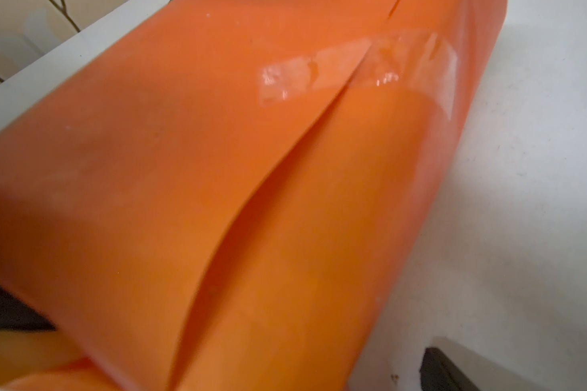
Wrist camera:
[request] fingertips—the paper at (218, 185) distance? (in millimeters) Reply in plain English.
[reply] Right now, the paper at (218, 185) is 67 mm from the gripper tips.
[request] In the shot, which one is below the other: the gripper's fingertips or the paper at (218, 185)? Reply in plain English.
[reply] The gripper's fingertips appear below the paper at (218, 185) in the shot.
